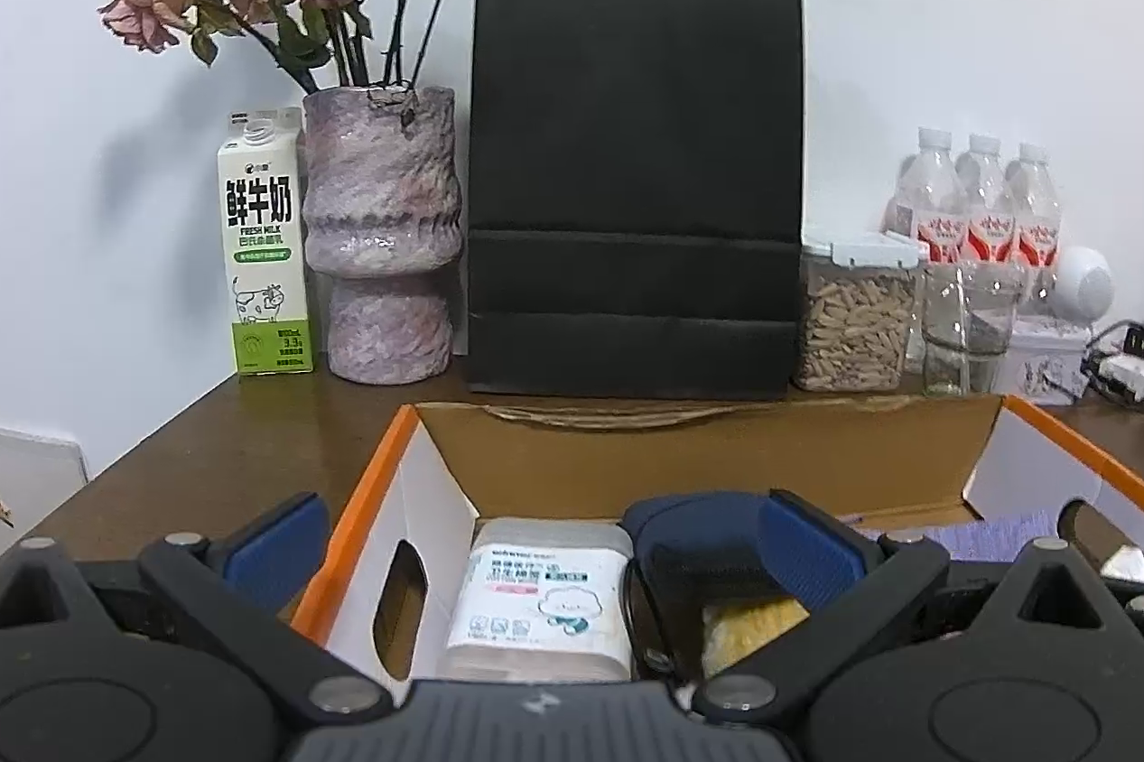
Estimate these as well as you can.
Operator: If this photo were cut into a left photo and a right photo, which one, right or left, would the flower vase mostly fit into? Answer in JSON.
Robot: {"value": "left"}
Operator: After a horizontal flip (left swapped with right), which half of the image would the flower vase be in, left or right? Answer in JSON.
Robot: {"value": "right"}
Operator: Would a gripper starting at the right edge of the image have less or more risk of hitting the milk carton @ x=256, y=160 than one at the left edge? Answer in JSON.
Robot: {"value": "less"}
